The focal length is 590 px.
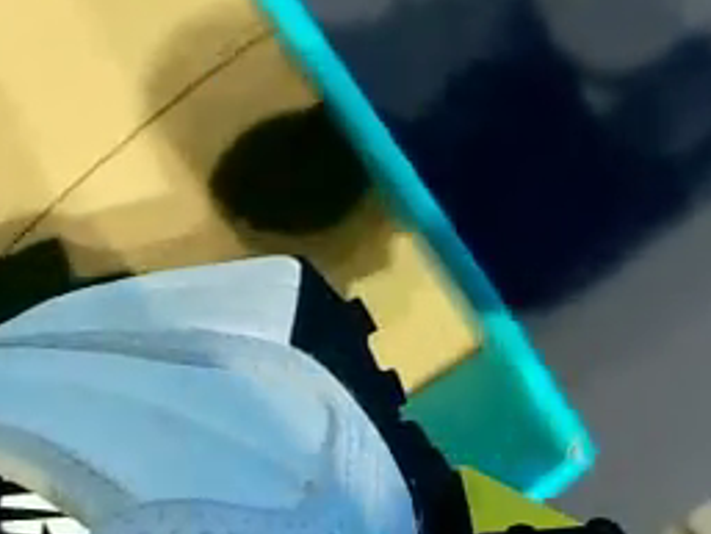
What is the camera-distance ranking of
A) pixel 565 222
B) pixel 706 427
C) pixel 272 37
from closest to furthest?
pixel 272 37, pixel 565 222, pixel 706 427

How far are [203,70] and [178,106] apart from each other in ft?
0.077

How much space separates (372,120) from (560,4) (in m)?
0.196

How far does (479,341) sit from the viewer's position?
1.085ft

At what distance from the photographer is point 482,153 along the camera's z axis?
1.026 ft

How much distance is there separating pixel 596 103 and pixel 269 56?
0.608 feet

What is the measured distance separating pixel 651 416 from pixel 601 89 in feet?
0.721

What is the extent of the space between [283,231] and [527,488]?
0.183 m

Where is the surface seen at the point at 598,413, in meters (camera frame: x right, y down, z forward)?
(0.157, 0.097, 0.351)

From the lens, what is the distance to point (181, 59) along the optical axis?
292 mm

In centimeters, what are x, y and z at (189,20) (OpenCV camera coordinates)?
(-9.2, -13.1, 28.7)

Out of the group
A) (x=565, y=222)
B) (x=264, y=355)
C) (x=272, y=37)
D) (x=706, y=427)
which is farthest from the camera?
(x=706, y=427)

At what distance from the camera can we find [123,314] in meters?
0.109

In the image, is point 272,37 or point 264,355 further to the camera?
point 272,37

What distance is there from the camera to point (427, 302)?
325 mm

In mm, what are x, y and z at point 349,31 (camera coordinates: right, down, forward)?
(-5, -126, 297)

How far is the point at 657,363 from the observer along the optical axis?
0.345 m

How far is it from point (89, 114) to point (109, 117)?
13 mm

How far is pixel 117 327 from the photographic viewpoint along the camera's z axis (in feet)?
0.343

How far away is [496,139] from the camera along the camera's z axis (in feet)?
1.021

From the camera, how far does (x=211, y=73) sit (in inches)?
11.61

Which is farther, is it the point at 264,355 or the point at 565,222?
the point at 565,222

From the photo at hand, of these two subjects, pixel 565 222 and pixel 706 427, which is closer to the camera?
pixel 565 222
